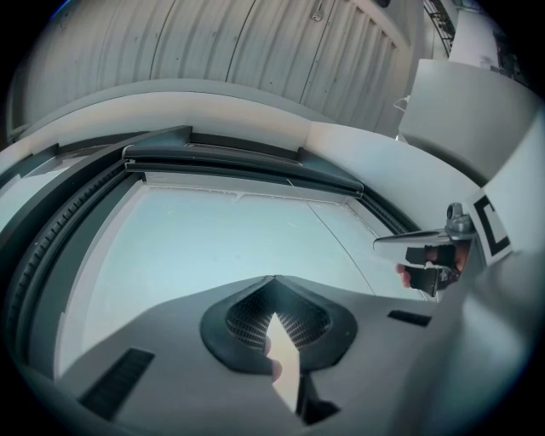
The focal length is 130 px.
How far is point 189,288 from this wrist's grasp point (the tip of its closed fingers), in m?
0.132

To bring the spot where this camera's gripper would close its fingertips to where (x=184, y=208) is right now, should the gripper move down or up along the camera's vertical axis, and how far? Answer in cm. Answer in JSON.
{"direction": "up", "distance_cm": 7.1}

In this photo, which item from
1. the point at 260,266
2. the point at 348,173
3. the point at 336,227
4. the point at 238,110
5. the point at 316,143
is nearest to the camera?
the point at 260,266

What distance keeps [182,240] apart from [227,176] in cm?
17.2

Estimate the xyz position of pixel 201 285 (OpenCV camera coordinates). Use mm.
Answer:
(-97, 97, 152)

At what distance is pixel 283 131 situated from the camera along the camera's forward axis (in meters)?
0.907

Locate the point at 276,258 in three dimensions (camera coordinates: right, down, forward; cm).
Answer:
(0.8, 7.8, 22.7)

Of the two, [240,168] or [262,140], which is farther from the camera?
[262,140]

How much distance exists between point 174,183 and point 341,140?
0.843 meters

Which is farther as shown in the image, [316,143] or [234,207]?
[316,143]

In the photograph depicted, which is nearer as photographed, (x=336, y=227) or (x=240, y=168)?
(x=240, y=168)

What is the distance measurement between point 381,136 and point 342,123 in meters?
1.102

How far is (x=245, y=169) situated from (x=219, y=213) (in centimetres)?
12.7

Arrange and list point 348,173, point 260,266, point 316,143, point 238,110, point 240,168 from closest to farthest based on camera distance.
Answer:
point 260,266 < point 240,168 < point 348,173 < point 238,110 < point 316,143

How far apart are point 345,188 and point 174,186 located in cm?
56.1

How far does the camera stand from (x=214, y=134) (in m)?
0.797

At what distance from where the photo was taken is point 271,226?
29.2cm

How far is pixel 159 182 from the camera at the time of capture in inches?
11.01

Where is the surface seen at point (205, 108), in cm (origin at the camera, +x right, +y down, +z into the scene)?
(-44.9, -73.2, 66.6)

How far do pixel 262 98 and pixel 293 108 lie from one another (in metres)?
0.265

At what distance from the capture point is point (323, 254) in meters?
0.266

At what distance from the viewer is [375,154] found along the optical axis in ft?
1.501

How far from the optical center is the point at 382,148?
0.421 meters

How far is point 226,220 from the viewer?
0.876ft

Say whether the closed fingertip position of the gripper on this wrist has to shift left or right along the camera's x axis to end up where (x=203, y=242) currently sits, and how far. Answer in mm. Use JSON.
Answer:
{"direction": "left", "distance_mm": 129}

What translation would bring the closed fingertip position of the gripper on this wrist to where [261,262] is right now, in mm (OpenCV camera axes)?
(-26, 27, 102)

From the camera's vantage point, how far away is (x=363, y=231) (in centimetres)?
39.7
